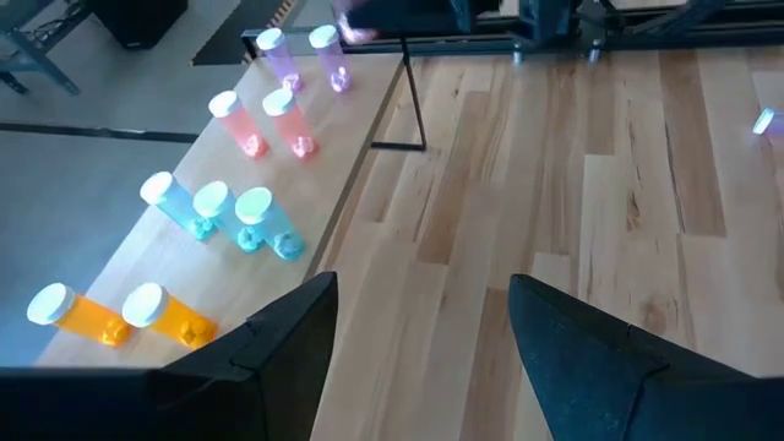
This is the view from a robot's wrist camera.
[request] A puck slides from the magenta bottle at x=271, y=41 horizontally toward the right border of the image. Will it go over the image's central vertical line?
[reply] Yes.
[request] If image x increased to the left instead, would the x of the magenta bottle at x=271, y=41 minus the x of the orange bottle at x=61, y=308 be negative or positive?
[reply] Negative.
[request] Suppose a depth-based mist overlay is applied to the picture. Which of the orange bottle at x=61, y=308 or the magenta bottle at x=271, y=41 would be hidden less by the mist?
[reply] The orange bottle.
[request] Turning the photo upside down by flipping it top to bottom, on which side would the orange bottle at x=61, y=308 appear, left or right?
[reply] Left.
